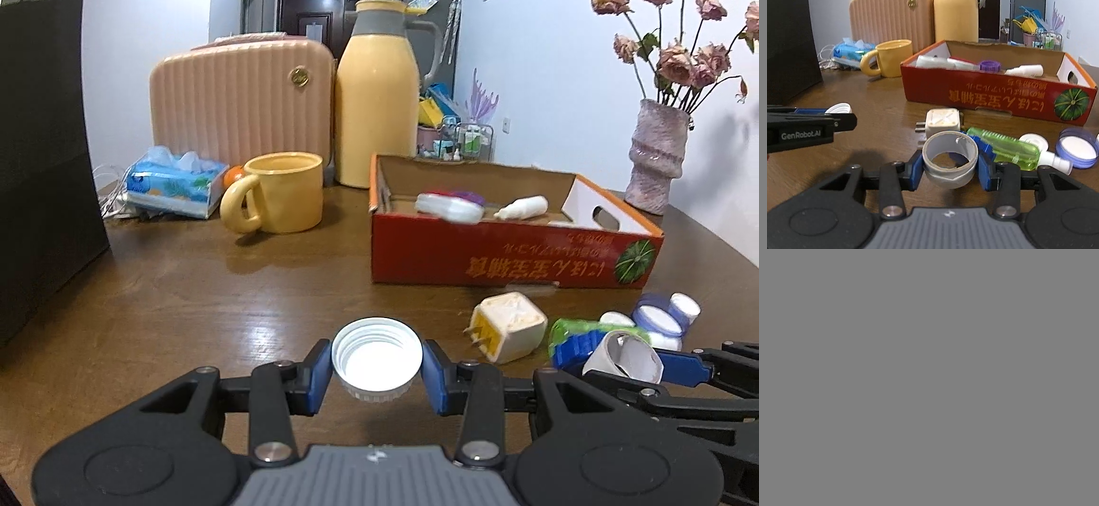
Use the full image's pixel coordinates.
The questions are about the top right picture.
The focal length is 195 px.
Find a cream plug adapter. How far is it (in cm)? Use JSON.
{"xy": [942, 122], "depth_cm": 23.7}
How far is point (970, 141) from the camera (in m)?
0.139
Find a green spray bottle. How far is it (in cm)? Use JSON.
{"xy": [1011, 150], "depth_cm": 19.8}
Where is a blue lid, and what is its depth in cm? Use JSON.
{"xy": [1077, 151], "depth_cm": 21.5}
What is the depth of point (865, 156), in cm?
22.9
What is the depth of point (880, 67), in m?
0.457
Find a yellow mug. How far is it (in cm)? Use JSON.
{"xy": [894, 57], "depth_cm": 43.7}
